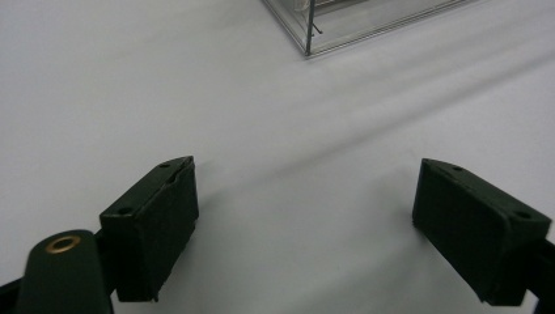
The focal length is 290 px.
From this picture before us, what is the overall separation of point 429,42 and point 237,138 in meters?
0.114

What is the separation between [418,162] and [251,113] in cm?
7.3

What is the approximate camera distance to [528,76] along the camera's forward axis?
0.136 metres

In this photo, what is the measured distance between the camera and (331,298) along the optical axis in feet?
0.297

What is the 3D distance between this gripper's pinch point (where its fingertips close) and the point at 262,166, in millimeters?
16

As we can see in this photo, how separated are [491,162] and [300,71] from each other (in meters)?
0.091

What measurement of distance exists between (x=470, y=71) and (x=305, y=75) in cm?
8.1

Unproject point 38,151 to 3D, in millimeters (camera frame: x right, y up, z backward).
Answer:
(-100, 3, -118)

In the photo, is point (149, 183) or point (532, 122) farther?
point (532, 122)

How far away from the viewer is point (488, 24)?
155 mm

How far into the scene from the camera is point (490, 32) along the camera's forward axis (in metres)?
0.152

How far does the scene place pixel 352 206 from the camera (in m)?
0.105

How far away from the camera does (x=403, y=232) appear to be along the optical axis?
10.1cm

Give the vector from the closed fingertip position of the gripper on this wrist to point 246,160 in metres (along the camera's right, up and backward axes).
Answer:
(-0.022, 0.006, -0.002)

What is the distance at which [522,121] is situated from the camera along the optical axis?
0.405 ft

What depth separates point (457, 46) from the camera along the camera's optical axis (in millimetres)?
147

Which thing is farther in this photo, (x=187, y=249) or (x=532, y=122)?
(x=532, y=122)

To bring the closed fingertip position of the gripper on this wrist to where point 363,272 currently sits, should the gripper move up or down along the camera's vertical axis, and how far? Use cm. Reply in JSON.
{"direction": "down", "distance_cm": 3.1}

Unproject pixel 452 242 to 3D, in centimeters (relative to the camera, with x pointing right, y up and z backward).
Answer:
(4.4, -2.2, -7.2)

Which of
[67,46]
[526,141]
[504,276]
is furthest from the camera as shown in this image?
[67,46]

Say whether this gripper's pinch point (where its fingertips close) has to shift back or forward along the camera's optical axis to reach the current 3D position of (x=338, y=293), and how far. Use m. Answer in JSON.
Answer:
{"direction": "back", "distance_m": 0.022}

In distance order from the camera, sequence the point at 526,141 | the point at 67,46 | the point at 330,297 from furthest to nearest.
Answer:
the point at 67,46
the point at 526,141
the point at 330,297

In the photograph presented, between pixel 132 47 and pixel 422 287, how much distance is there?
0.167 meters

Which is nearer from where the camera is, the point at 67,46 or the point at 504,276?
the point at 504,276

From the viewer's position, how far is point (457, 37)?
0.493ft

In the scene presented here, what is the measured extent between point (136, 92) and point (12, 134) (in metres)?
0.054

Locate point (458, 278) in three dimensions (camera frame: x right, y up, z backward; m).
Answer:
(0.057, -0.038, -0.089)
